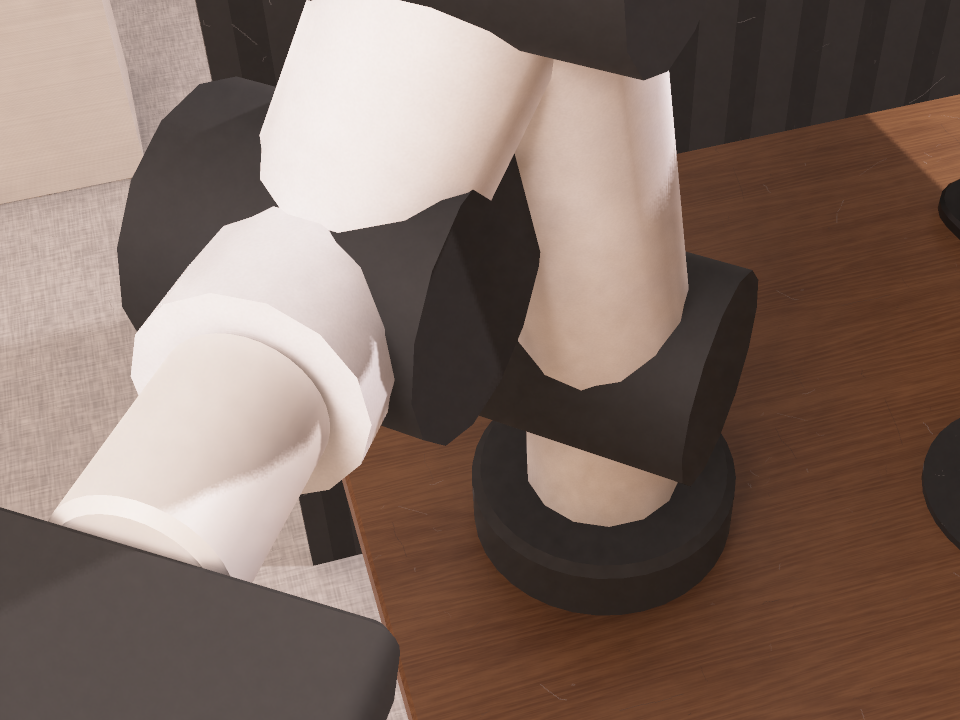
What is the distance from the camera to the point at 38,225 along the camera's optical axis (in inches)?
73.77

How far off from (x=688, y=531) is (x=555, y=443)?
0.073 metres

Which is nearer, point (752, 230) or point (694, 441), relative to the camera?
point (694, 441)

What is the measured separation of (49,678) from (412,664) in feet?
1.086

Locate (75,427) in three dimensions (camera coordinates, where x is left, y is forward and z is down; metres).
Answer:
(0.459, 1.624, 0.077)

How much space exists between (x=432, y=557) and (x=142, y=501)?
338mm

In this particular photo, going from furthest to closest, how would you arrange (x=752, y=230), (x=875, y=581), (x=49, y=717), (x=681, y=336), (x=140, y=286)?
(x=752, y=230) > (x=875, y=581) > (x=681, y=336) > (x=140, y=286) > (x=49, y=717)

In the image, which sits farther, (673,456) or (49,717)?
(673,456)

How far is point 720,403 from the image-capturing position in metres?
0.578

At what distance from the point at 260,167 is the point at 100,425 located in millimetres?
1286

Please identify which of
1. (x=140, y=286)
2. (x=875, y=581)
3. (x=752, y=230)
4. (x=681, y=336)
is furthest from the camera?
(x=752, y=230)

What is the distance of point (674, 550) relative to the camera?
23.64 inches

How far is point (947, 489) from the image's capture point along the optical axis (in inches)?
25.82

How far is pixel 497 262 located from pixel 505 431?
23.7cm

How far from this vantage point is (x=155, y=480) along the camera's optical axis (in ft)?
1.056

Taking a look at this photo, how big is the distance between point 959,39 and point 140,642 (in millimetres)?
1089

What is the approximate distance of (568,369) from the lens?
20.81 inches

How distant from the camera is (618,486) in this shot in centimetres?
59.1

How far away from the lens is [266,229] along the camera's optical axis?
0.385 m

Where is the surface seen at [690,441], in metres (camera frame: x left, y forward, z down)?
(-0.080, 0.542, 0.031)

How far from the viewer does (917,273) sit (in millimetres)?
762

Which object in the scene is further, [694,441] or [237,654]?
[694,441]

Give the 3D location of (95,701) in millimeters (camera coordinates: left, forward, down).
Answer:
(77, 285, 68)
